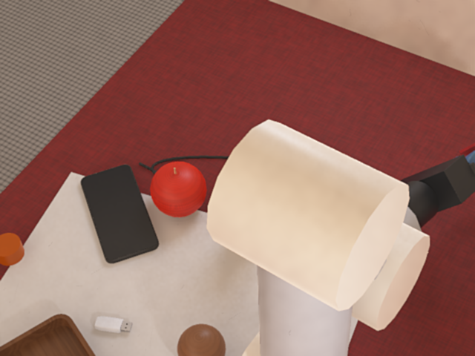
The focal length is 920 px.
Question: What's the distance from my viewpoint to the phone at (119,213)? Use a full sentence.
Answer: From where the picture was taken, the phone at (119,213) is about 122.4cm away.

Question: Taking depth into account, what's the distance between the plug at (112,325) and the phone at (119,213)? Use a full sentence.
Answer: The distance separating the plug at (112,325) and the phone at (119,213) is roughly 16.7cm.

Question: Find the real distance, not the image one, between the surface at (471,191) and the cylinder at (10,249). Use a full sentence.
Answer: The vector from the surface at (471,191) to the cylinder at (10,249) has a length of 57.8cm.

Question: Range to the plug at (112,325)? Use a full sentence.
Answer: The plug at (112,325) appears at a camera distance of 112.0cm.

Question: Tell me how far it is between the surface at (99,320) and the surface at (176,165). Use a full sentence.
Answer: Measured point to point, the surface at (99,320) and the surface at (176,165) are 22.1cm apart.

Question: What depth does the camera see the cylinder at (10,249) at? Use a full sentence.
Answer: From the viewpoint of this photo, the cylinder at (10,249) is 118.2cm away.

Question: Estimate how far the surface at (318,310) lies from the surface at (249,268) in the physical scene. Use a full sentence.
Answer: Between the surface at (249,268) and the surface at (318,310), the distance is 41.0cm.

